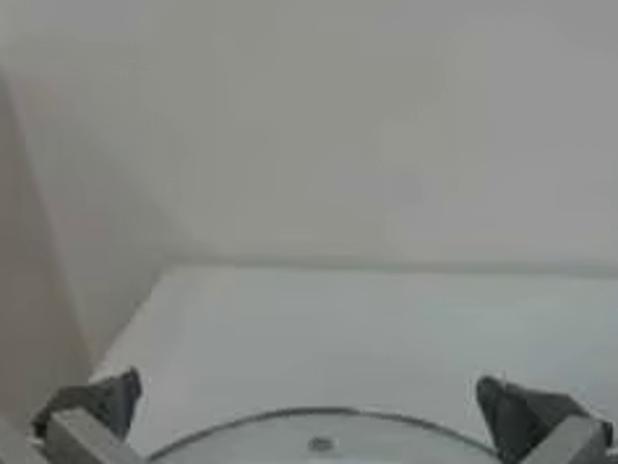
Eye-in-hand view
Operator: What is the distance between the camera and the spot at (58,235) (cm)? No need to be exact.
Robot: ~82 centimetres.
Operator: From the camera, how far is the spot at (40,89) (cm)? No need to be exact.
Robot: ~77 centimetres.
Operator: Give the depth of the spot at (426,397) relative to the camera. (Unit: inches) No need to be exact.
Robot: ~23 inches.
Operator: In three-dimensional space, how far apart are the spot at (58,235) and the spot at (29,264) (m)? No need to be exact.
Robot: ~0.05 metres.
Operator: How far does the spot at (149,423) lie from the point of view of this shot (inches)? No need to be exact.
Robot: ~23 inches.
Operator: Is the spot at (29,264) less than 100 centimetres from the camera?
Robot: Yep.
